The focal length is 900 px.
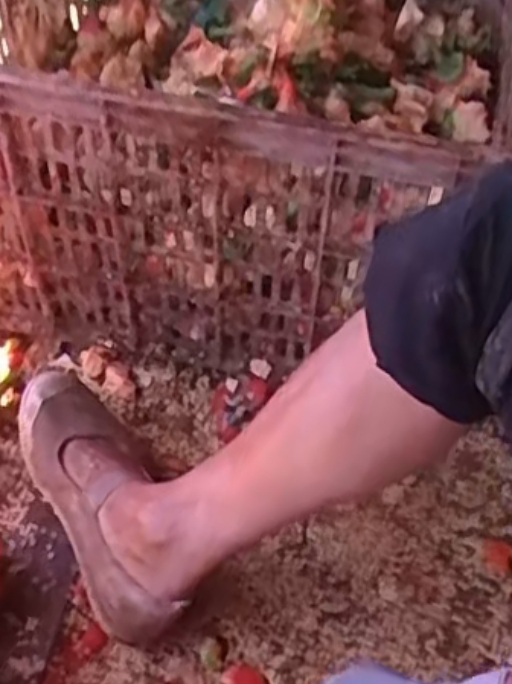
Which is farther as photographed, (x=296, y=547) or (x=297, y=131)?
(x=296, y=547)

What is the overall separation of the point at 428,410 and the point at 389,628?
11.09 inches

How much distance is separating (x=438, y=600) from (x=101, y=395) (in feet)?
1.157

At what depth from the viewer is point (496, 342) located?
1.523 feet

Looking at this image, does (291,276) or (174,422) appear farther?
(174,422)

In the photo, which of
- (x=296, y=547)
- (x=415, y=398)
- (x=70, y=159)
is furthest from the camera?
(x=296, y=547)

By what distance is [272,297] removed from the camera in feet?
2.464

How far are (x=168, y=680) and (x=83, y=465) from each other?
18.2 cm

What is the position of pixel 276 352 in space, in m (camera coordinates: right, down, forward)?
(0.018, 0.010, 0.817)

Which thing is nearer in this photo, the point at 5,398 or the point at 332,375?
the point at 332,375

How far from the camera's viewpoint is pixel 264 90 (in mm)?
745

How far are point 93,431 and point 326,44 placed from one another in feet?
1.217

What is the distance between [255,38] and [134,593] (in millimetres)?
489

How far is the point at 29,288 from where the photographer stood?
807mm

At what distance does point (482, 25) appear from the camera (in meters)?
0.839

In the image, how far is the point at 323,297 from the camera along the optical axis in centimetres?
73.9

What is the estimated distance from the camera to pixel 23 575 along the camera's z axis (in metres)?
0.716

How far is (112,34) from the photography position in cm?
86.0

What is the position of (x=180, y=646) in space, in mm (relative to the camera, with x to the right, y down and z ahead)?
(-60, 243, 703)

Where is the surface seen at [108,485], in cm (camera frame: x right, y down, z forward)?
(-11.6, 11.3, 70.2)

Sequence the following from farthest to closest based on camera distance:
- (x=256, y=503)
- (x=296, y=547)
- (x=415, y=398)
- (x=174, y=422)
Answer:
(x=174, y=422) > (x=296, y=547) > (x=256, y=503) > (x=415, y=398)

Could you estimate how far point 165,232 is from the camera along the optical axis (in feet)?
2.344

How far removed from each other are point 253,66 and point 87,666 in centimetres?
50.4
